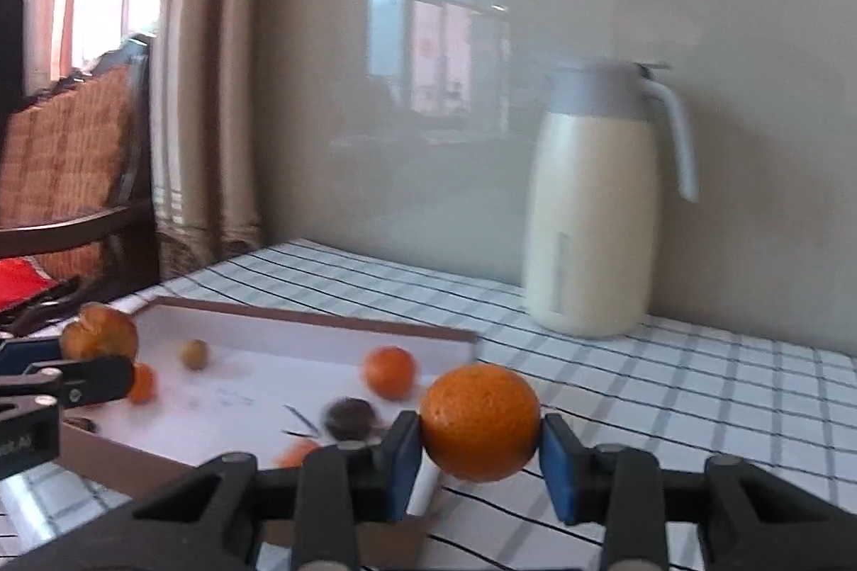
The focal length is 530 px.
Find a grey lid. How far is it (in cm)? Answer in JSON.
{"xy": [602, 88], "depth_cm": 44.7}
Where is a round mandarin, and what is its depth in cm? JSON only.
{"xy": [480, 417], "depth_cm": 13.7}
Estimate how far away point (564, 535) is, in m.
0.28
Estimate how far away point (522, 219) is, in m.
0.65
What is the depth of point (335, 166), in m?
0.77
